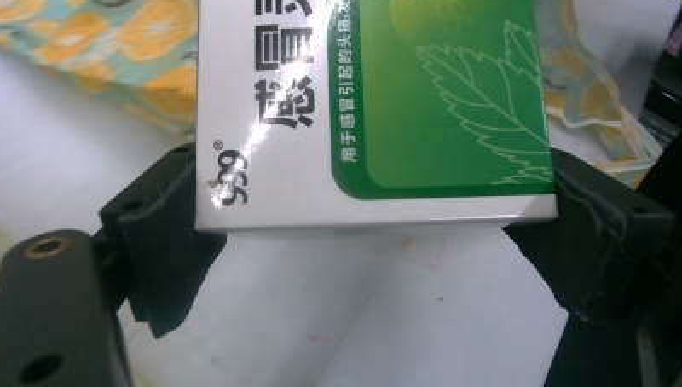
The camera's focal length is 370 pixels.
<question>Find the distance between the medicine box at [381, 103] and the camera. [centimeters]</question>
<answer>7.2 cm</answer>
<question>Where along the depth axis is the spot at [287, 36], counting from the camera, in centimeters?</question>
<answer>7.5 cm</answer>
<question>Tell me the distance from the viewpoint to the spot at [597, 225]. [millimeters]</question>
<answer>61 mm</answer>
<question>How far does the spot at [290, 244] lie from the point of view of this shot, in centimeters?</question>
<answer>22.8 cm</answer>
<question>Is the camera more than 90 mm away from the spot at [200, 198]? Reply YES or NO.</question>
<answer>NO</answer>
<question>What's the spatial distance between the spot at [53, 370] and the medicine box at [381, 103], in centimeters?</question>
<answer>6.3 cm</answer>
